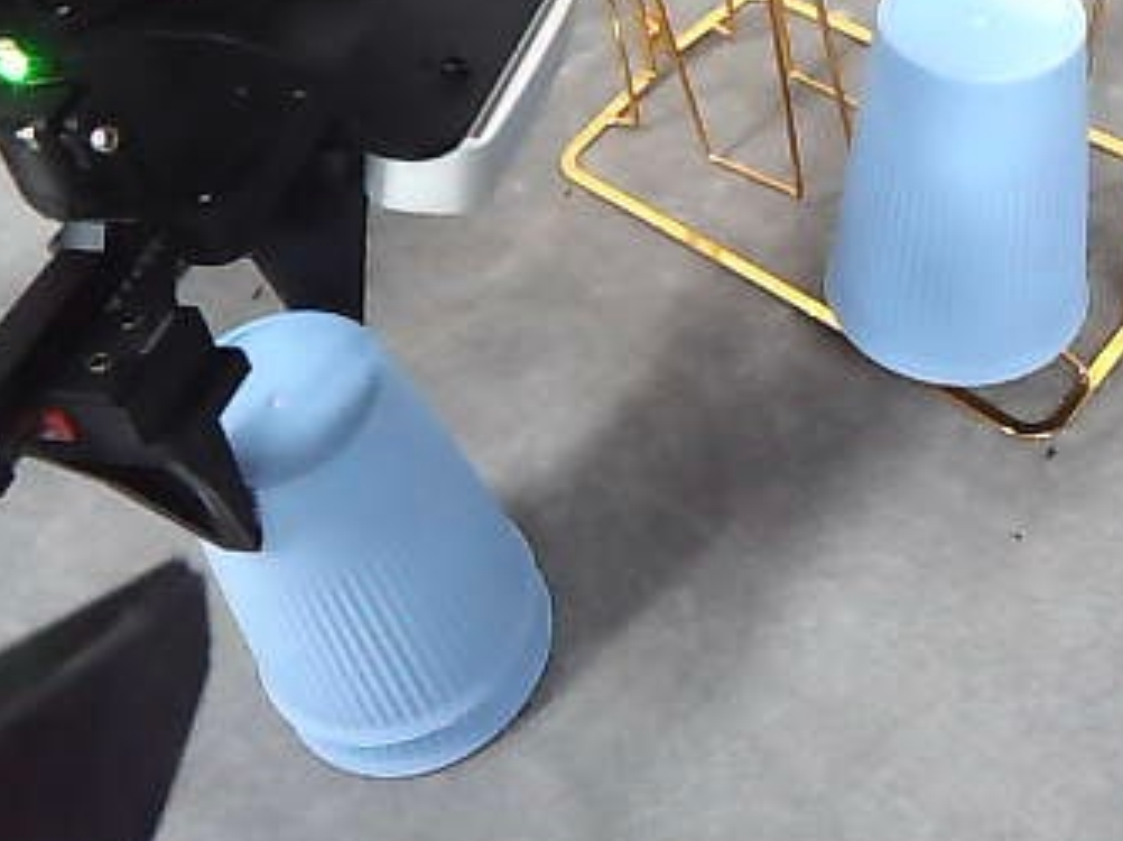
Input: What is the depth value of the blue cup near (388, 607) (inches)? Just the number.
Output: 15.3
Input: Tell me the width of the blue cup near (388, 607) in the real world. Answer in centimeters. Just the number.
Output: 6.9
